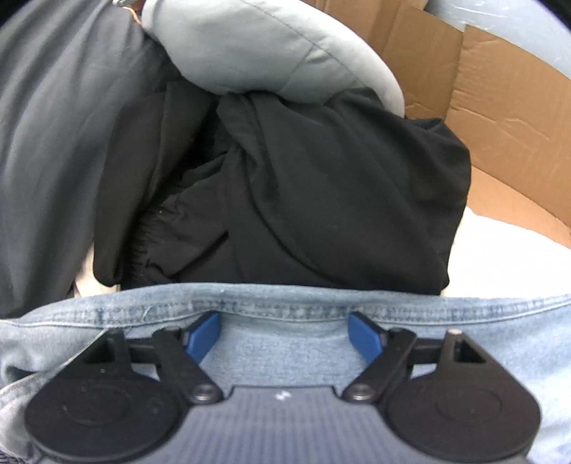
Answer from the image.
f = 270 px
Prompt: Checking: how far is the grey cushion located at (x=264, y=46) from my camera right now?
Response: ~13.6 centimetres

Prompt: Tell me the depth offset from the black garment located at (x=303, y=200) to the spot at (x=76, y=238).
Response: ~3.5 centimetres

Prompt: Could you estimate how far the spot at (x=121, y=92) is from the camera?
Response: ~14.9 centimetres

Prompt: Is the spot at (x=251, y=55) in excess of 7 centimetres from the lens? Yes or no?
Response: Yes

